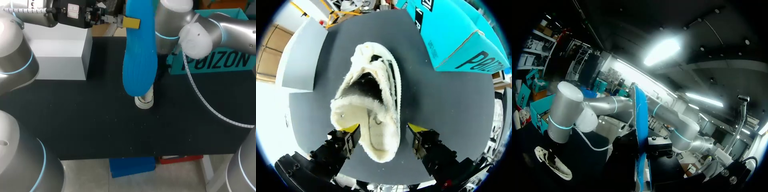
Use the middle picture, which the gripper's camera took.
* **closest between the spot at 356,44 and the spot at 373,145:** The spot at 373,145
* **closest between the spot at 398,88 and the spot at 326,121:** The spot at 398,88
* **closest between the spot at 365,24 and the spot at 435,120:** The spot at 435,120
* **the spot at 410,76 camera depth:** 19 centimeters
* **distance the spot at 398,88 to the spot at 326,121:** 24 centimeters
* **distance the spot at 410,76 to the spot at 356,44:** 19 centimeters
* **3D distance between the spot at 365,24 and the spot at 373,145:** 37 centimeters
